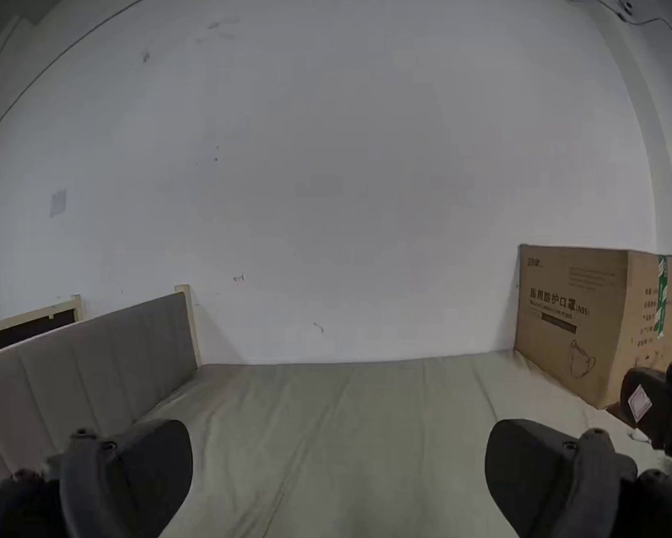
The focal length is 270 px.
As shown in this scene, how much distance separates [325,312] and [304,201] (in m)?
0.466

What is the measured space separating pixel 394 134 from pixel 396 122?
2.30 inches

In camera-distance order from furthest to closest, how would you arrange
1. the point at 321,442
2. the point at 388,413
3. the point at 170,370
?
the point at 170,370 → the point at 388,413 → the point at 321,442

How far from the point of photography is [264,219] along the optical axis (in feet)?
3.591

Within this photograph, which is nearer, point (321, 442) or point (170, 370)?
point (321, 442)

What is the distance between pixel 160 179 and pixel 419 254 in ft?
4.085

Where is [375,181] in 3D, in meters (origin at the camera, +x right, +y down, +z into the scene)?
(0.158, -0.359, 1.062)

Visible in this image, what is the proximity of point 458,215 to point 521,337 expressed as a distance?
2.087 feet

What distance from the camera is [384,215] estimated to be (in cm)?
107.3

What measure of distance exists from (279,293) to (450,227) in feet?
2.506

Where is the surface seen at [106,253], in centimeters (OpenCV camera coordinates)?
(-124.7, -12.3, 113.5)

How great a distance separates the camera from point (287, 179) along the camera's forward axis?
1.077 meters

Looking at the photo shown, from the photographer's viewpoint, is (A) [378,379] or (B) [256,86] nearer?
(A) [378,379]

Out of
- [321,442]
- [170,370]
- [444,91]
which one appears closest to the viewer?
[321,442]

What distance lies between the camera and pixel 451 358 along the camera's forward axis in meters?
1.054

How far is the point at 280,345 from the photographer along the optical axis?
3.715 ft

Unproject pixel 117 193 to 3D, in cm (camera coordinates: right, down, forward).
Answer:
(-115.9, -43.9, 111.0)

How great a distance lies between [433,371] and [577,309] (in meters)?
0.593

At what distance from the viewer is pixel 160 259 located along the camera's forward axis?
112.7 centimetres

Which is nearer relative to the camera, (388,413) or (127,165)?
(388,413)

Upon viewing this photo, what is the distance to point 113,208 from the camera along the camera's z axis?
111.7 cm

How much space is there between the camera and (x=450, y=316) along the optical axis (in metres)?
1.091

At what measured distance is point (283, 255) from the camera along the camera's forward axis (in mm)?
1104
